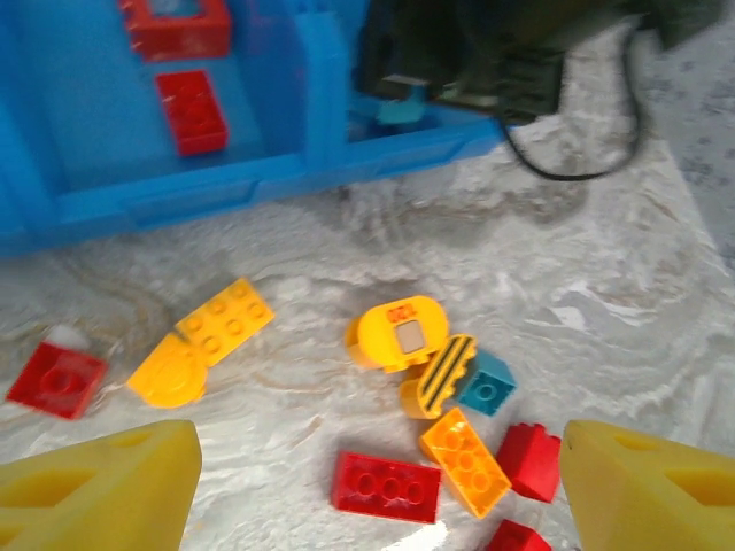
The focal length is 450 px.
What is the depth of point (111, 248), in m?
0.270
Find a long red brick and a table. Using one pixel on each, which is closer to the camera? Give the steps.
Long red brick: pixel (386, 487), depth ~ 27.1 cm
Table: pixel (643, 287), depth ~ 41.8 cm
Compare the depths: 27.1 < 41.8
Answer: long red brick
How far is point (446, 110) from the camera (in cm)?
35.9
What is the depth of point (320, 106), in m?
0.243
